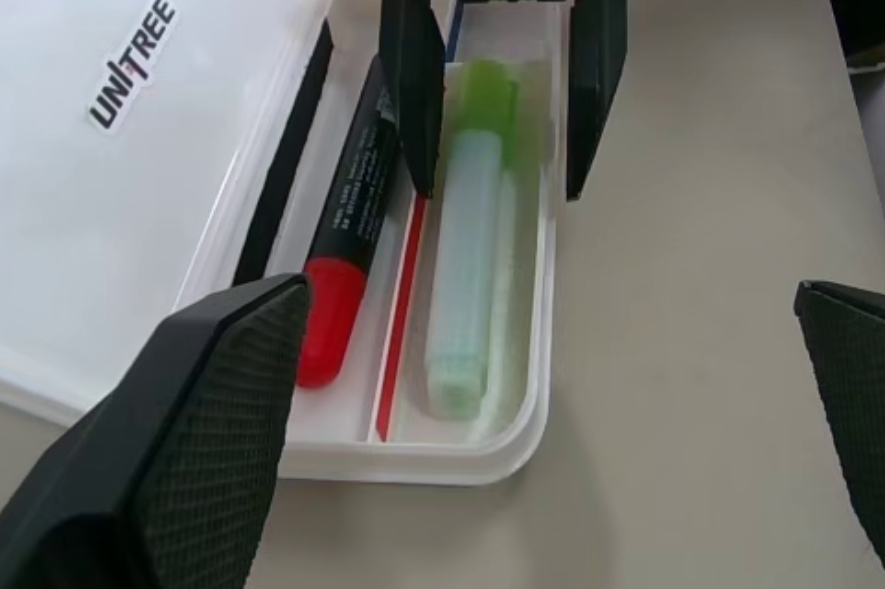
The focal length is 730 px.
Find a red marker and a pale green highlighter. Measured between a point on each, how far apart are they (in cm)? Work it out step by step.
Red marker: at (346, 249), depth ≈ 19.5 cm
Pale green highlighter: at (468, 249), depth ≈ 20.0 cm
Offset across the image ≈ 3.2 cm
Depth offset = 20.0 - 19.5 = 0.5 cm
Straight-line distance = √(offset across the image² + depth offset²) = √(3.2² + 0.5²) = 3.2 cm
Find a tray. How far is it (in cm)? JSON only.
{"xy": [512, 451], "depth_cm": 16.3}
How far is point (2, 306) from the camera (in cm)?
15.6
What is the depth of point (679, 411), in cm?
17.6
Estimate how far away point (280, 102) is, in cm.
24.1
